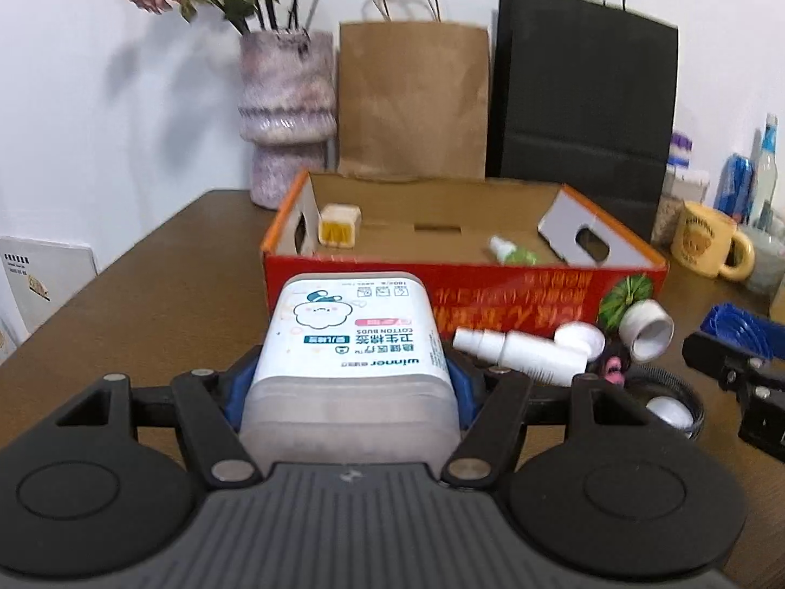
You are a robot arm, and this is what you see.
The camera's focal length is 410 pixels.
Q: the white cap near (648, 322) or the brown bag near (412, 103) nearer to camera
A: The white cap.
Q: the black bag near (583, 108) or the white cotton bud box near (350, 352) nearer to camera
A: The white cotton bud box.
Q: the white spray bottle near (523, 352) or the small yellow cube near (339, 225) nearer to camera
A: The white spray bottle.
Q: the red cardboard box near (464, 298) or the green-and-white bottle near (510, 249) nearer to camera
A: The red cardboard box.
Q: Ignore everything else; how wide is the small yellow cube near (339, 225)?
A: 43 millimetres.
